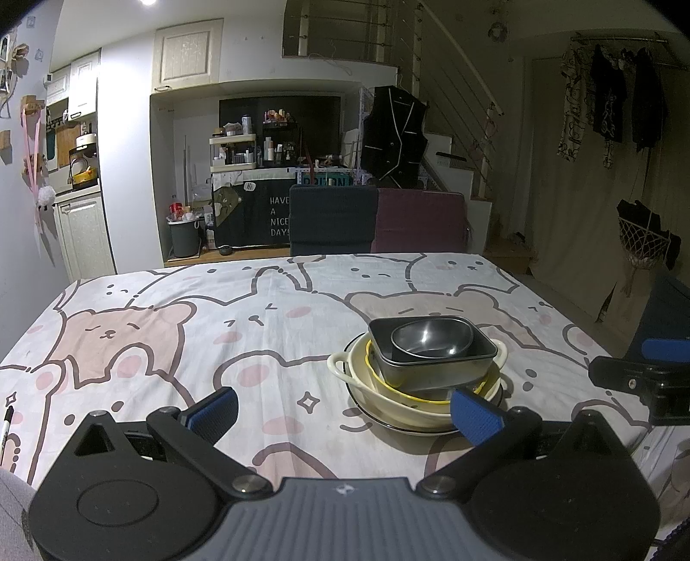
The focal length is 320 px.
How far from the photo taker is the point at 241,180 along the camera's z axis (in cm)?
206.9

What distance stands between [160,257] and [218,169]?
0.778 m

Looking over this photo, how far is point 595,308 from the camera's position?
2.127m

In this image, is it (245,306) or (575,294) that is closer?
(245,306)

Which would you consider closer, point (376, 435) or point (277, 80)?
point (376, 435)

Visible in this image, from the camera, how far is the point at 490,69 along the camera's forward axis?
6.884ft

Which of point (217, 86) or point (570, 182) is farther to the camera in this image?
point (570, 182)

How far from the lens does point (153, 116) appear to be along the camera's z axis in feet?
5.363

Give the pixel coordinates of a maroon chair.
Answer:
[420, 222]

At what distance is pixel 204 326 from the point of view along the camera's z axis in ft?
1.742

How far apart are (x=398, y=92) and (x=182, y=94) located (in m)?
1.539

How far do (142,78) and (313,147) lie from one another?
4.839 ft

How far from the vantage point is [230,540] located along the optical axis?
0.140 feet

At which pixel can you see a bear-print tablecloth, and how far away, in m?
[267,319], 0.559 m

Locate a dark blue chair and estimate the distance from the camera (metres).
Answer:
[332, 224], 1.404 metres

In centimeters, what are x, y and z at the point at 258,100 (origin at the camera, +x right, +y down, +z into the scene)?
(-67.0, -167.5, 205.1)

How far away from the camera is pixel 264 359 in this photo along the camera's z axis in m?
0.463

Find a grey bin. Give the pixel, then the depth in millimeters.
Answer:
[185,237], 2123 millimeters

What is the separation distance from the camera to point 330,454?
0.326 meters

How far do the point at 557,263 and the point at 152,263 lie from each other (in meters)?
3.504

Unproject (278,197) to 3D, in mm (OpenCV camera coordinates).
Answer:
(-465, -841, 2168)
